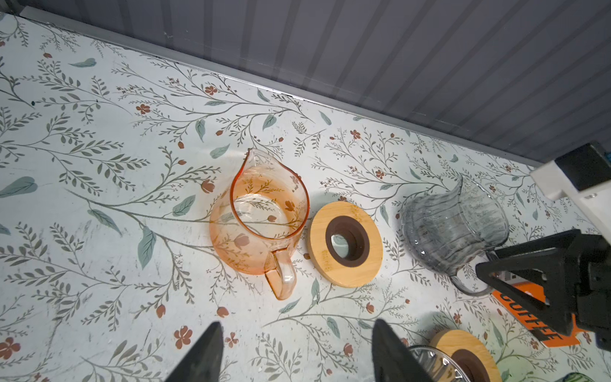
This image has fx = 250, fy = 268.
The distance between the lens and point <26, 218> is 9 inches.
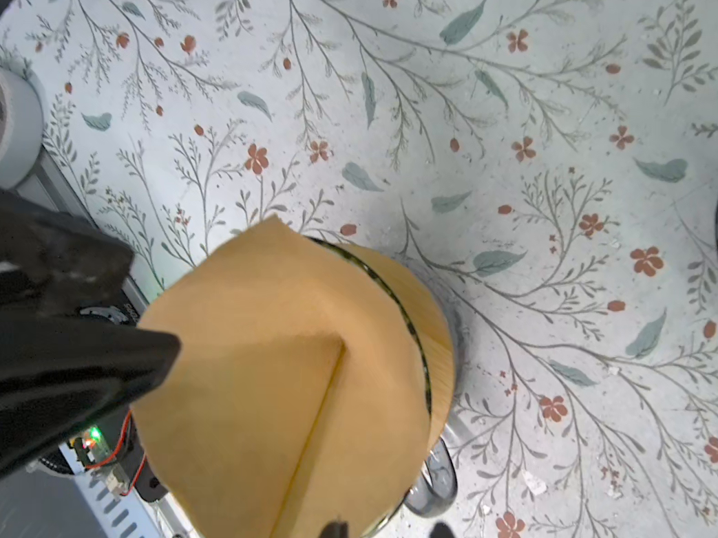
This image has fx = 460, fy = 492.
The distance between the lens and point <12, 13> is 16 inches.
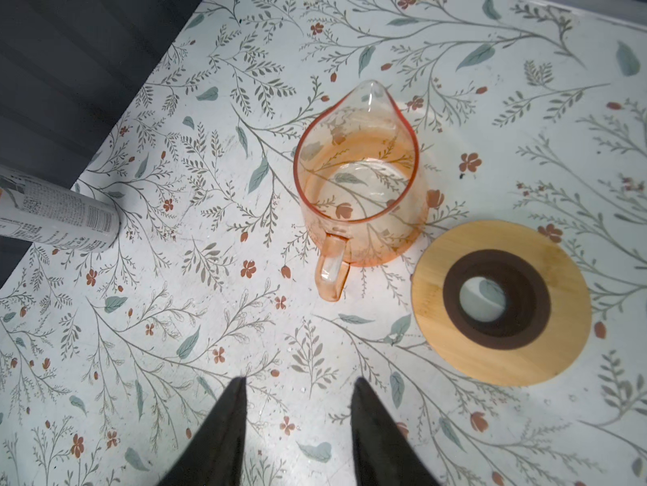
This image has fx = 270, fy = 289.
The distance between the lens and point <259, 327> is 10 inches.
